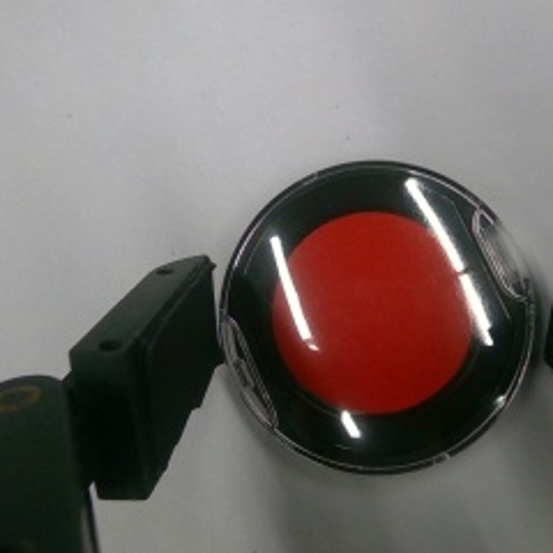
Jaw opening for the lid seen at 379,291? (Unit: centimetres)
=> 6.0 centimetres.
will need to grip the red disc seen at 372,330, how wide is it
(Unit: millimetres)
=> 38 millimetres.
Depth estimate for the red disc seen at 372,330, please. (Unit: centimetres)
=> 9.9 centimetres.
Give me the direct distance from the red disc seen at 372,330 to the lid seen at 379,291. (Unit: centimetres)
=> 0.8 centimetres.
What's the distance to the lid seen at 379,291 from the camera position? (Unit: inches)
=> 3.9 inches.
